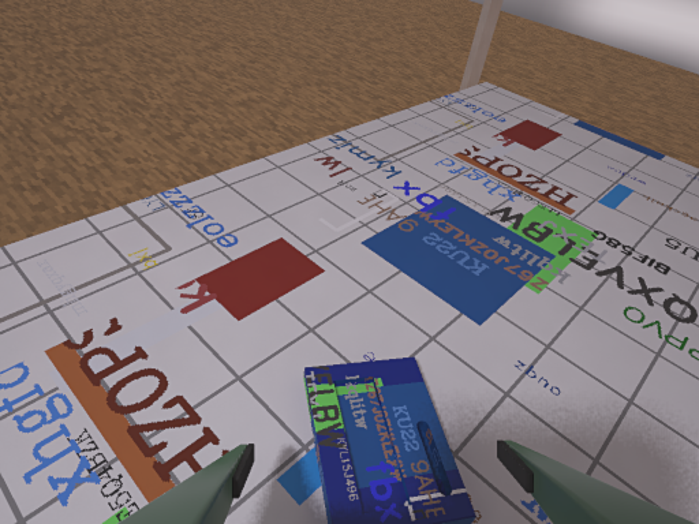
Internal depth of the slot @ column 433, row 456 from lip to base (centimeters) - 0.7 cm
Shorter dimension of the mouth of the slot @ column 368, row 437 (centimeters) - 1.8 cm
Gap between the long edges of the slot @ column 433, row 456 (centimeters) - 0.5 cm
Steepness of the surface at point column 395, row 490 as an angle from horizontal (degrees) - 1 degree
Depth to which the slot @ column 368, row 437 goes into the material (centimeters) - 0.3 cm
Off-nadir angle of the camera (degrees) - 50 degrees
